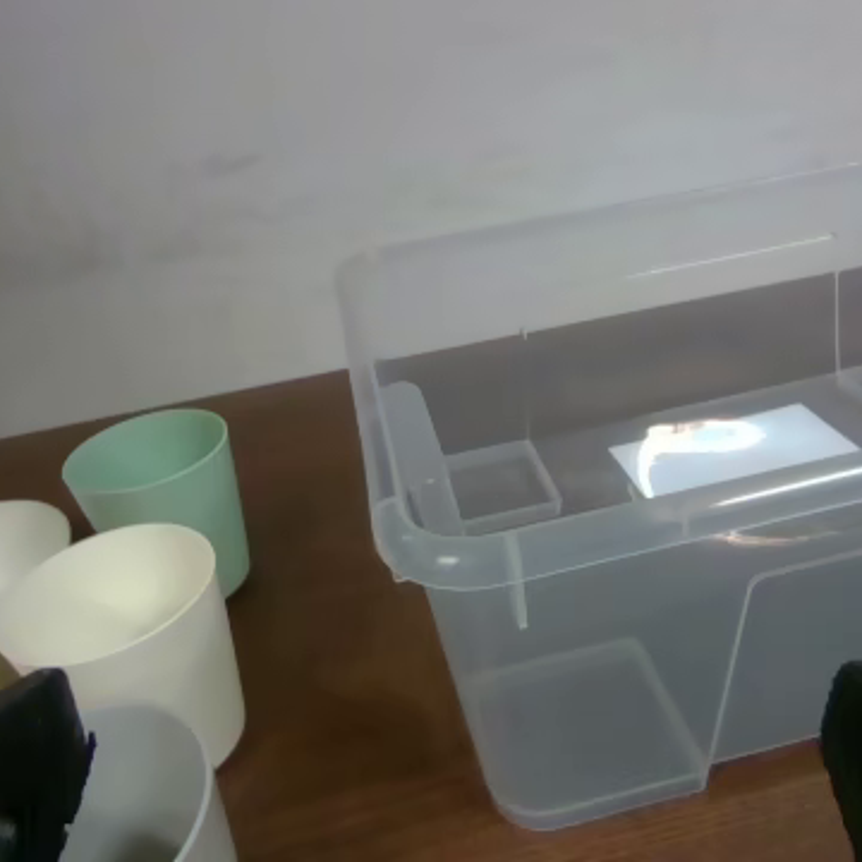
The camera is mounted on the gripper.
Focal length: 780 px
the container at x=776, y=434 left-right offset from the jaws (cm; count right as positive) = 18.0
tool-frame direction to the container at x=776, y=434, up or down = down
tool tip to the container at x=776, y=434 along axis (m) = 0.331
